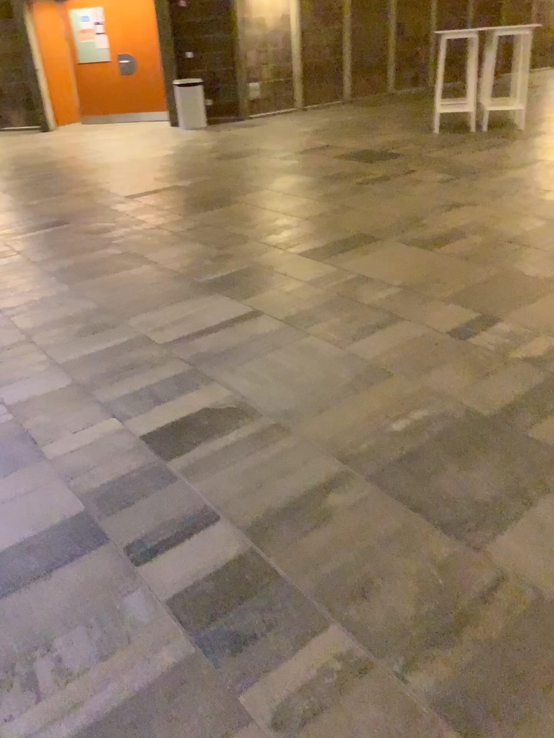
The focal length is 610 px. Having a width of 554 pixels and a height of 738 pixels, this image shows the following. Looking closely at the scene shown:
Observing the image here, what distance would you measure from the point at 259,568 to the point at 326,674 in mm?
371

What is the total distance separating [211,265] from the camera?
405 cm

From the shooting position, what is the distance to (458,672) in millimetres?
1412

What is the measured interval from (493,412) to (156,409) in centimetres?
133

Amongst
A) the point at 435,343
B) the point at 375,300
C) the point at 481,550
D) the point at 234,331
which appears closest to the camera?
the point at 481,550

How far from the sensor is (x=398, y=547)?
176 cm

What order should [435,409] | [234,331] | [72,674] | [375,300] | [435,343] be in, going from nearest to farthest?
[72,674] → [435,409] → [435,343] → [234,331] → [375,300]

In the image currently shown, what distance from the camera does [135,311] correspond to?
3436 mm

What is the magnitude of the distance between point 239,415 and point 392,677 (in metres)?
1.21

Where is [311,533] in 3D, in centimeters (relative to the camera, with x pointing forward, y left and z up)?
(183, -11, -52)

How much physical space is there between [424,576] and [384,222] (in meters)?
3.50

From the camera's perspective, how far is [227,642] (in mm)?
1509

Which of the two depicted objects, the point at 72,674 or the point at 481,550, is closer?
the point at 72,674

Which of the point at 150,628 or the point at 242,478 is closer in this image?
the point at 150,628

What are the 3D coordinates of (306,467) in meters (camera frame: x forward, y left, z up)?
(2.11, -0.10, -0.37)

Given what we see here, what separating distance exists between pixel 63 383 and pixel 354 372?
1301mm

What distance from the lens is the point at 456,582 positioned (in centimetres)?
164

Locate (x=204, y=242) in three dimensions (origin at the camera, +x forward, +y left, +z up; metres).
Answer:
(4.51, 0.52, 0.88)

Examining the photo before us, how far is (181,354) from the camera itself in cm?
292

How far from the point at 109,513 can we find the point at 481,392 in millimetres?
1507

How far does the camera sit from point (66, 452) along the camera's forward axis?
2258mm

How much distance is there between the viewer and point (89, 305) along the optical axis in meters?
3.56

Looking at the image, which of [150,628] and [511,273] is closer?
[150,628]
